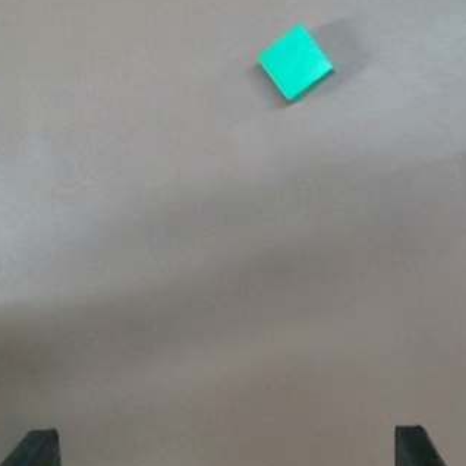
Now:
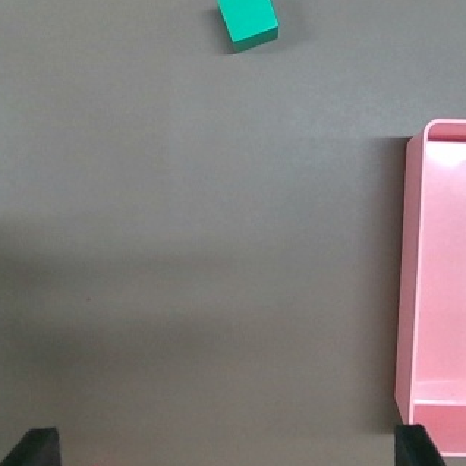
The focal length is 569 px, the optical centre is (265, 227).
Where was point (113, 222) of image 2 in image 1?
[222, 307]
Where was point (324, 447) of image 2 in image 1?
out of view
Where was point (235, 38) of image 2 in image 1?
[289, 95]
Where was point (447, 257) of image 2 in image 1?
out of view
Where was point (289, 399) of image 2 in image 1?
[451, 445]
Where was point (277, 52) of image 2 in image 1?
[338, 88]
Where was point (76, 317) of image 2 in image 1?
[214, 406]
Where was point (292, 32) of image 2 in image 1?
[349, 63]
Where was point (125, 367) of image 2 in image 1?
[273, 444]
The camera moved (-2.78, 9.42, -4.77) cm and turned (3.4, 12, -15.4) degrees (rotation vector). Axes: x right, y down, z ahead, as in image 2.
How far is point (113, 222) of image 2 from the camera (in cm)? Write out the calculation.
Same point in image 1: (222, 307)
Lens distortion: small
With the camera's turn undone = (222, 307) rotated by (-3.4, -12, 15.4) degrees = (73, 314)
Parallax in y = 314 − 222 = 92 px
Pixels from centre = 314 − 227 = 87 px
Depth = (focal length × move down − pixels from centre × move ahead) ÷ parallax = (569 × 9.42 − 87 × (-4.77)) ÷ 92 = (5359.98 − (-414.99)) ÷ 92 = 5774.97 ÷ 92 = 62.8 cm
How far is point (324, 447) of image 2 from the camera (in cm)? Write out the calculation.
Same point in image 1: out of view, so can't triangulate
Depth by eye ≈ 64.3 cm
